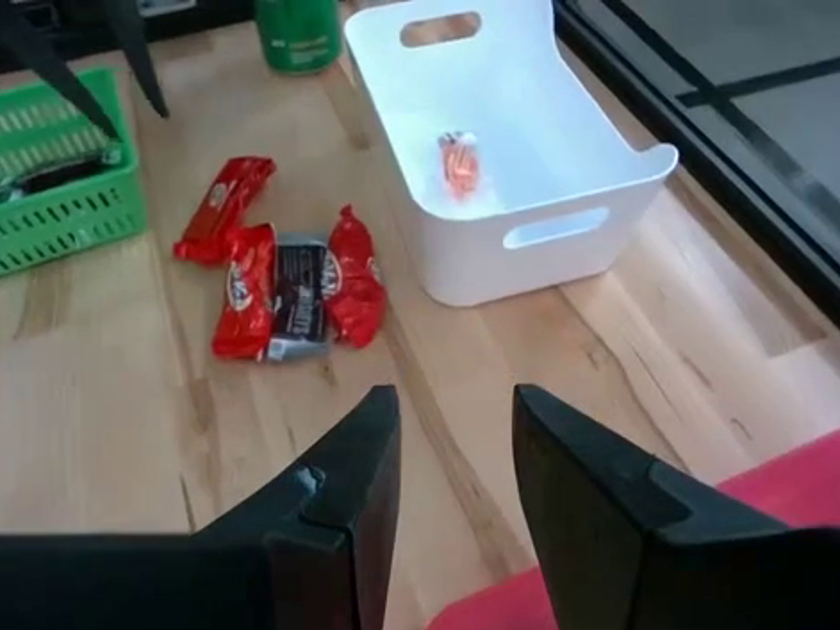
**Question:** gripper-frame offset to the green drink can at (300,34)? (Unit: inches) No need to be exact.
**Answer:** left by 4 inches / up by 4 inches / forward by 15 inches

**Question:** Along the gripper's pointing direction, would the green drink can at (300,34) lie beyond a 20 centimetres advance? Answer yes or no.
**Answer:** yes

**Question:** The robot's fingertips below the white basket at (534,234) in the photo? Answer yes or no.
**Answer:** yes

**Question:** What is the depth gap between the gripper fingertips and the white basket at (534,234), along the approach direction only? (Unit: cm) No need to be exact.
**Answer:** ~20 centimetres

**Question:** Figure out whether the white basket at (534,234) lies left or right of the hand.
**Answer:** right

